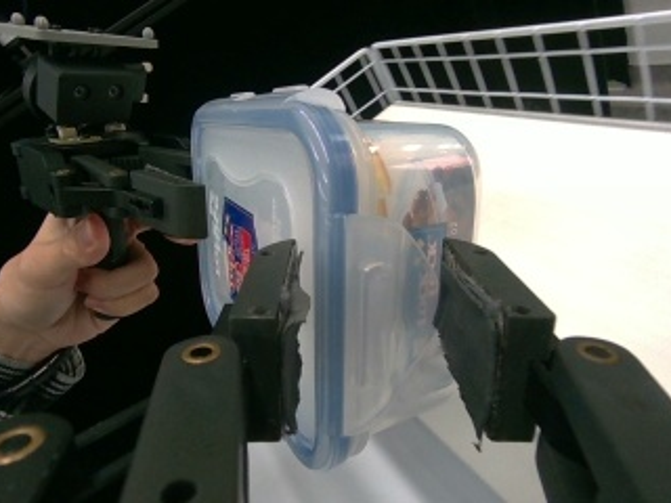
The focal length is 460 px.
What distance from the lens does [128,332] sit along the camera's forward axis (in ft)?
3.444

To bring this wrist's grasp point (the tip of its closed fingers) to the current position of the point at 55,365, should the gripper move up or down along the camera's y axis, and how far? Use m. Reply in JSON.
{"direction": "down", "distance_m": 0.075}

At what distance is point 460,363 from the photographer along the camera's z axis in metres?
0.093

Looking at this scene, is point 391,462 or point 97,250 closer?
point 97,250

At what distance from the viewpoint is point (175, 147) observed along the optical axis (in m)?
0.256

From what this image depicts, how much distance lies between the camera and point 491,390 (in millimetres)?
79

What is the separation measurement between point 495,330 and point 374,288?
3.3cm

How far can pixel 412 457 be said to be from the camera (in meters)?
0.367

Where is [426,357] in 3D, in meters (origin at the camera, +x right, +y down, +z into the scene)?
(0.027, 0.032, 0.136)

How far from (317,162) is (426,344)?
0.068m

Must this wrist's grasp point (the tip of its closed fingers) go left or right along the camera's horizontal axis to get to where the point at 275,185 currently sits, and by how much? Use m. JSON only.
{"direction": "left", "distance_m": 0.026}

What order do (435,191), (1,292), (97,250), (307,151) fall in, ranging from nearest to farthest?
(307,151), (435,191), (97,250), (1,292)

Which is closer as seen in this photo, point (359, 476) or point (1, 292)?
point (1, 292)

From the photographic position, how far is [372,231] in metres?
0.098

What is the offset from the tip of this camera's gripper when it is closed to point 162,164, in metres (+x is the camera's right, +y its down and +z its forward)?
(-0.099, -0.053, 0.128)

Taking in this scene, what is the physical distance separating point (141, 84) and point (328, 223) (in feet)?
0.683

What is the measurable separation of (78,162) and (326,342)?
0.599ft

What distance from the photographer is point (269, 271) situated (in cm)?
9.0

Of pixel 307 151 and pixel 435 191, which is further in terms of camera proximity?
pixel 435 191

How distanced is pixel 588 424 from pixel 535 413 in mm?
16

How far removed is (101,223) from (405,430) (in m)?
0.292

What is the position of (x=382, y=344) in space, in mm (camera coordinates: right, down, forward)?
(12, 24, 115)

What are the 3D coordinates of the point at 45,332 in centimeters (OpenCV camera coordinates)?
(-18.4, 5.1, 28.6)

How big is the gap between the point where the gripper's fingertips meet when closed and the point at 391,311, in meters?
0.010

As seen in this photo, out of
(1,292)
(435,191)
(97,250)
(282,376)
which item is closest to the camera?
(282,376)

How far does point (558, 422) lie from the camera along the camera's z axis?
0.070m

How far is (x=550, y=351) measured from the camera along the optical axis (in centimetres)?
7.6
